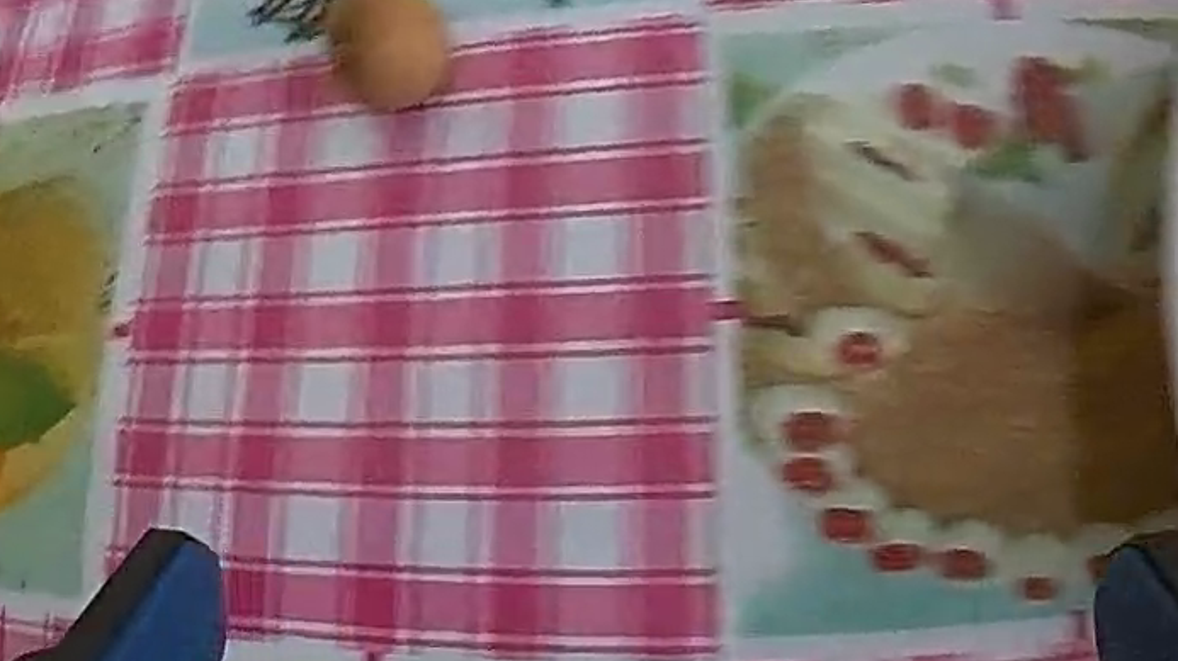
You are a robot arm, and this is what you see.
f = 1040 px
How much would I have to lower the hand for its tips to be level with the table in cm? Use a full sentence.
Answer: To bring its tips level with the table, the hand must descend 4.1 cm.
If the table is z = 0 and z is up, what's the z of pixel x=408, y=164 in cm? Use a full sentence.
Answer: Pixel x=408, y=164 is 0.0 cm above the table.
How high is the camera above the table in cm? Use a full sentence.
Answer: The camera is 17.4 cm above the table.
